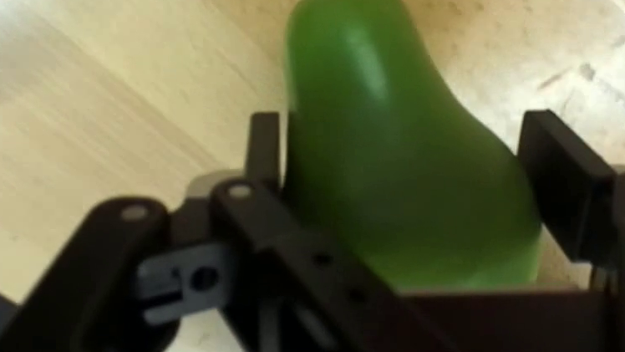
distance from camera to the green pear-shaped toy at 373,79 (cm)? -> 14.7 centimeters
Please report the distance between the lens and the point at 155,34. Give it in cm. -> 19.0 centimeters
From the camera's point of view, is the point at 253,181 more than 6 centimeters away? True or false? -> True
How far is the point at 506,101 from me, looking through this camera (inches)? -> 7.8 inches
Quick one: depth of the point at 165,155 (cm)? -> 21.9 centimeters
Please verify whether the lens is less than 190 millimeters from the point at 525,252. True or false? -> True
